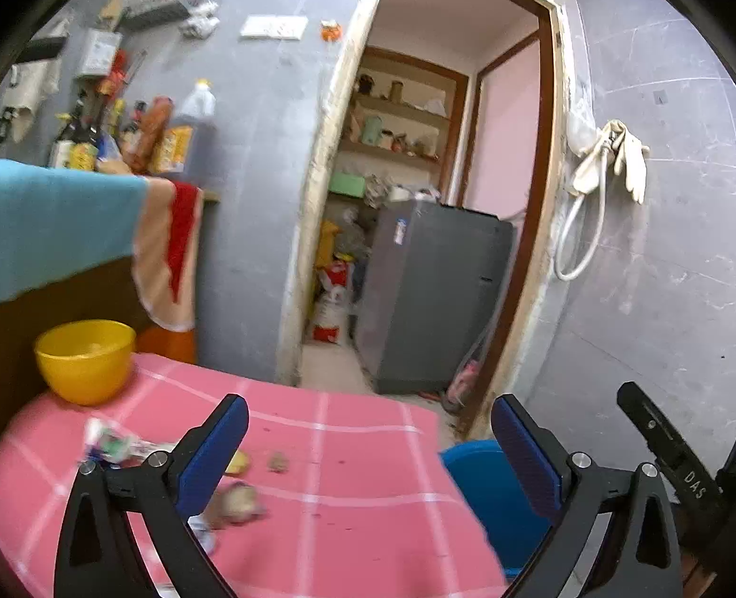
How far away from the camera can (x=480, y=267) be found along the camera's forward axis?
1.151 metres

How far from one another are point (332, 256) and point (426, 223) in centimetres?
76.6

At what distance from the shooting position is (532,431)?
0.077 metres

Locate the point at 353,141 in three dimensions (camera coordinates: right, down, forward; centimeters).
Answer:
(-9.6, -103.2, 171.2)

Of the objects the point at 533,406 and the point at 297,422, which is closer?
the point at 297,422

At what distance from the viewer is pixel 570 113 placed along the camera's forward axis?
0.599m

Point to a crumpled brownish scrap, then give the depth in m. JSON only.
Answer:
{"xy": [240, 504], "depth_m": 0.162}

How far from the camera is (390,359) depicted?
1.190 metres

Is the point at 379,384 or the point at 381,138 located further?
the point at 381,138

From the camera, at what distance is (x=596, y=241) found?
0.638m

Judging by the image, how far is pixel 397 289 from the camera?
3.661ft

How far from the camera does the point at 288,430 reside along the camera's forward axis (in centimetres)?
28.1

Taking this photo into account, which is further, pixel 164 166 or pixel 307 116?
pixel 307 116

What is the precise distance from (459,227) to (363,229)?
0.659m

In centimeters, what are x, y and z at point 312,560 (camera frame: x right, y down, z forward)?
(-3.9, 18.2, 13.9)

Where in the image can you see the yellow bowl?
(86,359)

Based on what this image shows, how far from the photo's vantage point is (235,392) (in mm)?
315

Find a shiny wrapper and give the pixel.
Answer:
(112, 445)

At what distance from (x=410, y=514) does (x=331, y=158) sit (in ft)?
2.295

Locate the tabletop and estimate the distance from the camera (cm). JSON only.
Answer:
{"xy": [356, 468], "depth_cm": 24.4}

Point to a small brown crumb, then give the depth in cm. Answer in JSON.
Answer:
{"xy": [279, 462], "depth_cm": 22.9}

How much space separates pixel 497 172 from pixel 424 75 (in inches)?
40.66
